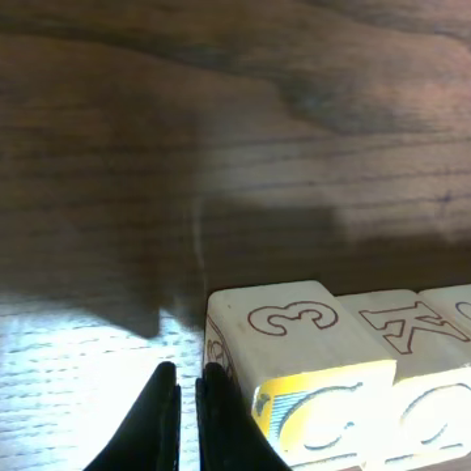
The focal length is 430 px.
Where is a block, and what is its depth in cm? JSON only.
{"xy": [312, 368], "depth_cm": 8.0}
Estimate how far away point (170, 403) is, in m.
0.077
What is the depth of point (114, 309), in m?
0.098
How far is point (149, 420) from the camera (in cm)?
6.7
